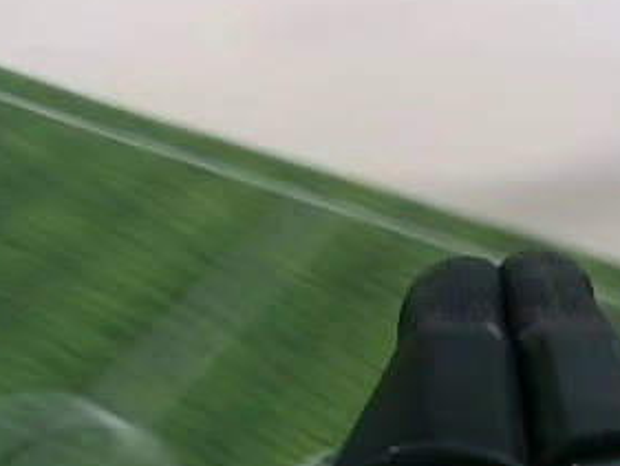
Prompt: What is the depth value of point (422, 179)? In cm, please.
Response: 18.8

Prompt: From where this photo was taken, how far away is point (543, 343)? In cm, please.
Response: 7.4

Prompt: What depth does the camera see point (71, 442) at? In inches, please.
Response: 4.9

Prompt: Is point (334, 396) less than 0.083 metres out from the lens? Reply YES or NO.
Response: NO

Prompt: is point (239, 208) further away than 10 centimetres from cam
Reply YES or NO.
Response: YES

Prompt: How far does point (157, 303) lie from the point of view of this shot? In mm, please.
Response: 151

